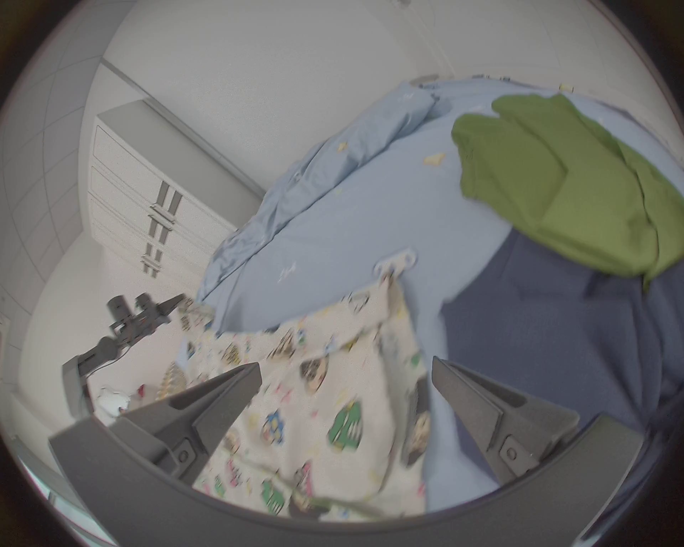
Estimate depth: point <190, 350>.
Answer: Along the camera's viewing axis, point <190, 350> is 326 millimetres out.
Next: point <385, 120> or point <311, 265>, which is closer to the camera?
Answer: Point <385, 120> and point <311, 265> differ in depth, and the closer of them is point <311, 265>.
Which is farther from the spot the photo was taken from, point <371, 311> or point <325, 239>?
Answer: Depth comparison of point <371, 311> and point <325, 239>: the farther is point <325, 239>.
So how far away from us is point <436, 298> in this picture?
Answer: Measured from the camera, point <436, 298> is 150 millimetres away.
